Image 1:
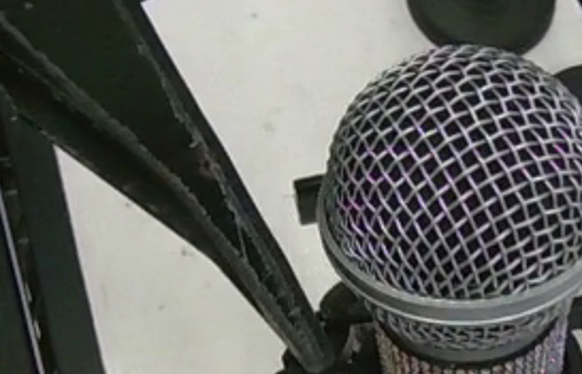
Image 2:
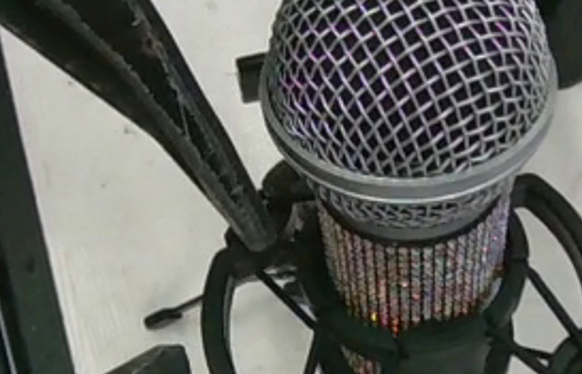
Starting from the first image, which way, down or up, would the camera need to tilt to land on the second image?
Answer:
down
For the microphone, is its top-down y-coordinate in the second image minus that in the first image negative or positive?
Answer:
negative
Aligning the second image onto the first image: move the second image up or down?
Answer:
down
